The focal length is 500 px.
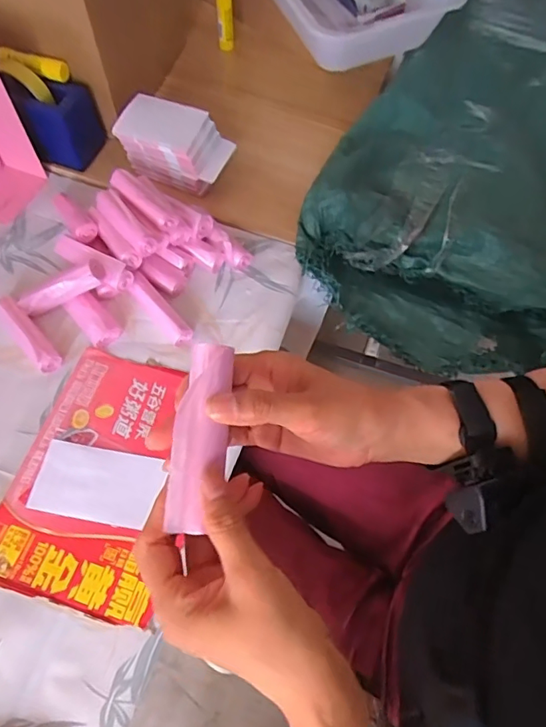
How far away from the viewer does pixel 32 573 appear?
1.709 ft

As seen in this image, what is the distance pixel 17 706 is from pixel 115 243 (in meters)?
0.513

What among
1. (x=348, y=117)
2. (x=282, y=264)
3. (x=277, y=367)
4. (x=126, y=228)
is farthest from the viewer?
(x=348, y=117)

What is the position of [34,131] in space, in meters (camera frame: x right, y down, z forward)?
(-0.341, -0.332, 0.719)

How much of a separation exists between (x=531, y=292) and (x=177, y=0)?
0.741 metres

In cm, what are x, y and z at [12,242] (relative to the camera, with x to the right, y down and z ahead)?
(-37.3, -17.3, 71.9)

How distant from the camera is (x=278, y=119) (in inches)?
33.89

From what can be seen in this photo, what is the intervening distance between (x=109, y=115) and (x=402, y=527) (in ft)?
2.334

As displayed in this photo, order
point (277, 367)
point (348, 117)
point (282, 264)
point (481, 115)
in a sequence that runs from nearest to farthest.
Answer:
point (277, 367) < point (282, 264) < point (481, 115) < point (348, 117)

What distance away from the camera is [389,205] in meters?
0.716

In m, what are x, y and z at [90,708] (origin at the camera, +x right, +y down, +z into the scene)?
(-0.172, 0.325, 0.472)

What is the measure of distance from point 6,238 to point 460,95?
0.730 metres

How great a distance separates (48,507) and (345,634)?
337mm

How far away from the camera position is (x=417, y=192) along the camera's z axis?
73.4cm

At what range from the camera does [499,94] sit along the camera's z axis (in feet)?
2.661

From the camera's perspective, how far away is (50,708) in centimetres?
47.0

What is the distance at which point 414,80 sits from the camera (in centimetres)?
81.0

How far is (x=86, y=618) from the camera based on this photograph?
50.5 centimetres

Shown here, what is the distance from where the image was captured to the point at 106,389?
0.616m

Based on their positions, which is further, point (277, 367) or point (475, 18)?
point (475, 18)

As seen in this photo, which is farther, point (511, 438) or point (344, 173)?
point (344, 173)

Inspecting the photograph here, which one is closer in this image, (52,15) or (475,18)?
(52,15)

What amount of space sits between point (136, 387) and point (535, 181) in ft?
2.077
